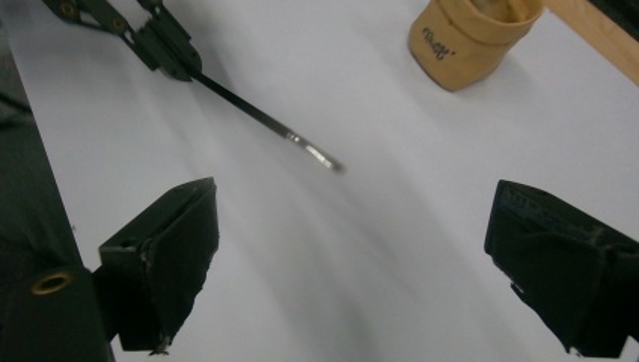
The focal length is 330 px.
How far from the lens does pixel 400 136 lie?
27.4 centimetres

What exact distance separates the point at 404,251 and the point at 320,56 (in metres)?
0.189

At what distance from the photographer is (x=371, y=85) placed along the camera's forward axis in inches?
11.56

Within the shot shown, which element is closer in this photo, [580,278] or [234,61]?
[580,278]

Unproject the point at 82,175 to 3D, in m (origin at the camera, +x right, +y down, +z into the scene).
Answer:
(-0.171, -0.004, 0.235)

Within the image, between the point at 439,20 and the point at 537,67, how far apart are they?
5.37 inches

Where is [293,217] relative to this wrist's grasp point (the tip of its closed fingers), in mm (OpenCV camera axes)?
(-27, 18, 124)

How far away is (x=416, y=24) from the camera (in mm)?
292

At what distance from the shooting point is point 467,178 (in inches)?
10.35

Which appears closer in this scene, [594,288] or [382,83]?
[594,288]

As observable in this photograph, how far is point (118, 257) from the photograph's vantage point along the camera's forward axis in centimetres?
6.1

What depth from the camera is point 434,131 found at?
0.916 feet

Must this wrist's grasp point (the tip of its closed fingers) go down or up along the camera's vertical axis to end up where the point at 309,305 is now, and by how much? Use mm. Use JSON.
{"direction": "down", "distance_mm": 72}

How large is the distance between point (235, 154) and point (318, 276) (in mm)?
111

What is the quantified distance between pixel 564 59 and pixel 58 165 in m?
0.466

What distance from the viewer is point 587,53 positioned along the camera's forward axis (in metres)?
0.339

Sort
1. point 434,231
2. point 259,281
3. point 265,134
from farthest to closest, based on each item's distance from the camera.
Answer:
point 265,134, point 434,231, point 259,281

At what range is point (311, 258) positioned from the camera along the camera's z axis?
8.88 inches

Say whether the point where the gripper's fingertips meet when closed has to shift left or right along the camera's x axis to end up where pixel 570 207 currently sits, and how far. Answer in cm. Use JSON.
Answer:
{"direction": "right", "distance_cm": 4.9}

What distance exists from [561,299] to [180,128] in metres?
0.256

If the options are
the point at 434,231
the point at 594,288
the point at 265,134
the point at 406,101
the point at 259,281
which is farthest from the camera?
the point at 406,101

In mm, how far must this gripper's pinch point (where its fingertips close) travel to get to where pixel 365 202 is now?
136

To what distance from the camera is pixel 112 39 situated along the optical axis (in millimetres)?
287

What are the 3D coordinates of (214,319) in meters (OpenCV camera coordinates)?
(-0.065, 0.086, 0.205)

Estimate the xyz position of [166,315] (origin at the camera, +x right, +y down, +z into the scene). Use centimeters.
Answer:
(-3.1, 2.8, 6.7)

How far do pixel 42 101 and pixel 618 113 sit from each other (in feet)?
1.656

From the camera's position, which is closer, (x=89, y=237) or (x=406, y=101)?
(x=89, y=237)
